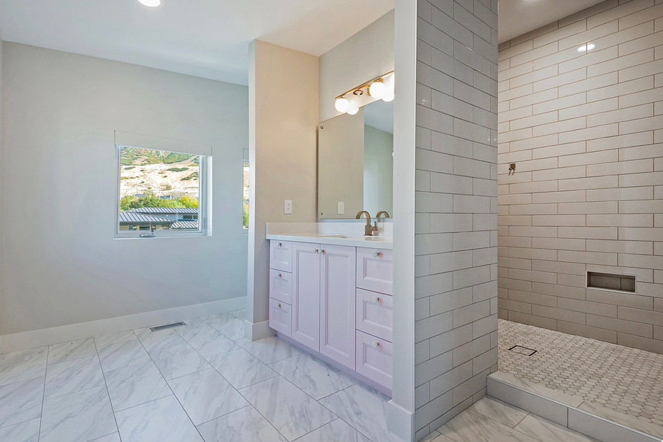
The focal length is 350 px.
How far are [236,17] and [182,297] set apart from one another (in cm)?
260

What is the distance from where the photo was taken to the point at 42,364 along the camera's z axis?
2.50 m

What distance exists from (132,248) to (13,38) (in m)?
1.87

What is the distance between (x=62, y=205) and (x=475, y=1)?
3422 mm

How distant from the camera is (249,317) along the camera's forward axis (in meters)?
2.98

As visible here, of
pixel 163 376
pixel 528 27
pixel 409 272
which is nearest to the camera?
pixel 409 272

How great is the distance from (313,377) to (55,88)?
314cm

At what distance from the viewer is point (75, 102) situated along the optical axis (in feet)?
9.95

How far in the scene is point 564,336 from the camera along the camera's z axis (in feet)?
8.66

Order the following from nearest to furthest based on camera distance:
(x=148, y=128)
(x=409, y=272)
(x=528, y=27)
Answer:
(x=409, y=272), (x=528, y=27), (x=148, y=128)

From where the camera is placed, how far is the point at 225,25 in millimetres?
2660

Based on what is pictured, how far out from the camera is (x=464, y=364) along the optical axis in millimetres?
1821

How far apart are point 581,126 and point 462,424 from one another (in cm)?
226

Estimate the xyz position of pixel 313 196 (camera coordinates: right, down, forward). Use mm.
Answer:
(-163, -229, 3262)

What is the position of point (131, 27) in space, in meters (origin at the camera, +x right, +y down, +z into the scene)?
(-1.51, -1.47, 2.67)

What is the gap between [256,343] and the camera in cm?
287

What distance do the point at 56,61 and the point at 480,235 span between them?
3606 mm

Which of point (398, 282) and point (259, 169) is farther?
point (259, 169)

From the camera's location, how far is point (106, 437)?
64.7 inches

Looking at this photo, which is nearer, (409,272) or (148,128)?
(409,272)

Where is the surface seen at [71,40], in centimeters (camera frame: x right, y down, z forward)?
(-209, -145, 282)

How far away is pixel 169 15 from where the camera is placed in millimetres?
2521
